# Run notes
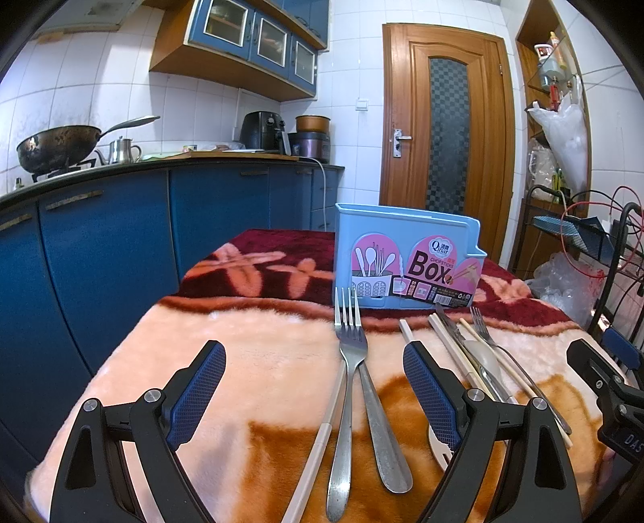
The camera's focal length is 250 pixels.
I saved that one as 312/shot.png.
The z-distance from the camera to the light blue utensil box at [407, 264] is 24.8 cm.
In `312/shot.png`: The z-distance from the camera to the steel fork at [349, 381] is 16.3 cm.
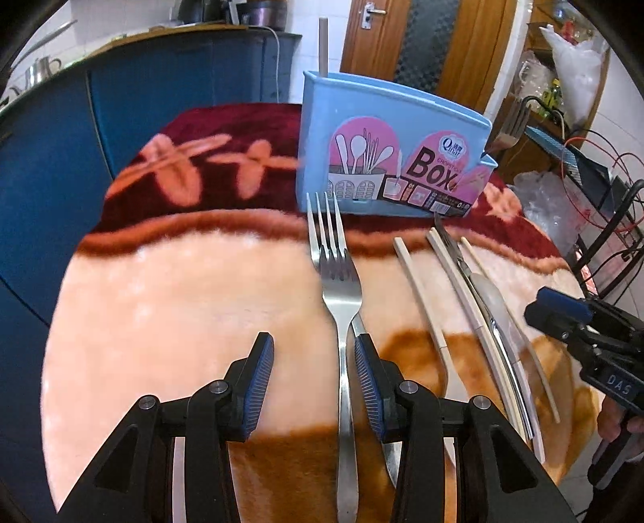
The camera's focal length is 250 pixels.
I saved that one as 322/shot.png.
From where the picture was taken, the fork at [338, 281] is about 14.5 cm away.
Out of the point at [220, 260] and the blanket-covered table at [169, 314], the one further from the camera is the point at [220, 260].
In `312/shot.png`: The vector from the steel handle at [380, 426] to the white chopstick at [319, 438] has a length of 4.0 cm.
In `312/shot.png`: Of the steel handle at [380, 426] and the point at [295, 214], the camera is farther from the point at [295, 214].
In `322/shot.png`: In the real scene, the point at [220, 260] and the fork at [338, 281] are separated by 7.6 cm, point to point.
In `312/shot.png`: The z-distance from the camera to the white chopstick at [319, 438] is 12.0 cm.
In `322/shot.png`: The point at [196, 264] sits 14.7 cm from the camera.
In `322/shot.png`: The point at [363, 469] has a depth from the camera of 9.2 cm.
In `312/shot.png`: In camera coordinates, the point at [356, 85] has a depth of 128.9 cm.
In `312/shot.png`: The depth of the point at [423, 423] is 13.0 cm.
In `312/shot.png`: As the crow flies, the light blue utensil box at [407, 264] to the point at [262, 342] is 16.3 cm.
